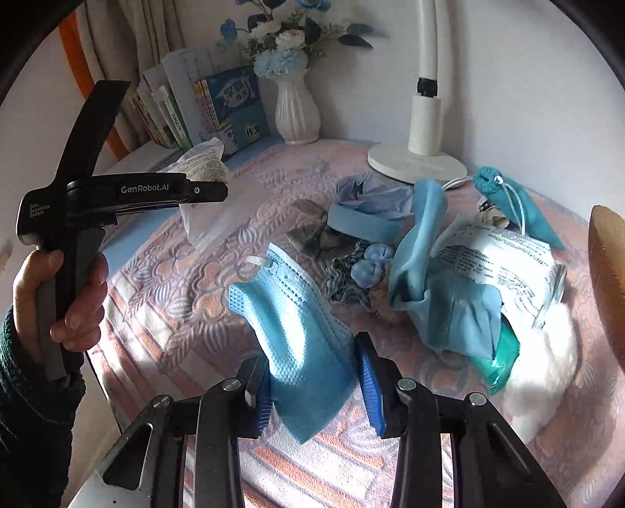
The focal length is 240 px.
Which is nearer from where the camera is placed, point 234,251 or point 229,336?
point 229,336

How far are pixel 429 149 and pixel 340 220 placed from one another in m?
0.258

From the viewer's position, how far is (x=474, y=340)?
0.129 m

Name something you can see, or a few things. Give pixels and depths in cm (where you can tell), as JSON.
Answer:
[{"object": "scrunchie", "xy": [356, 275], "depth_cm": 16.7}, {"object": "teal drawstring pouch", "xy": [524, 207]}, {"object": "packet", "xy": [203, 164], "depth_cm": 15.2}, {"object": "blue face mask", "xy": [289, 313], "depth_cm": 10.9}, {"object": "printed bag", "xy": [500, 258], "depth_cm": 14.0}]

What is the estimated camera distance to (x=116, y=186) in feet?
0.311

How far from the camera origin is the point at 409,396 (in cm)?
7.0

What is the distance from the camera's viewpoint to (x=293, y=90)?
368 millimetres

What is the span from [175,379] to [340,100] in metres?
0.535

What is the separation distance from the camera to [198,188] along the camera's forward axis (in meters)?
0.140

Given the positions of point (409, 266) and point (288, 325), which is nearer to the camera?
point (288, 325)

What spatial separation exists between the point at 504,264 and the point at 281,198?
26.4cm

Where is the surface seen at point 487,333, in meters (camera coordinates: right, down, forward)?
(0.115, 0.038, 0.128)

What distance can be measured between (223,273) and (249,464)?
178mm

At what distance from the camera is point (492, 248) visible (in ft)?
0.486

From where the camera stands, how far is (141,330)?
0.653 ft

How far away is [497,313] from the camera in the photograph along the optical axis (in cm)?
13.7

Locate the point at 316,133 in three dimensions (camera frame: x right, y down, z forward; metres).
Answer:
(0.002, -0.307, 0.451)

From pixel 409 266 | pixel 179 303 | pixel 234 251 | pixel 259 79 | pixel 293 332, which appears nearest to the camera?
pixel 293 332
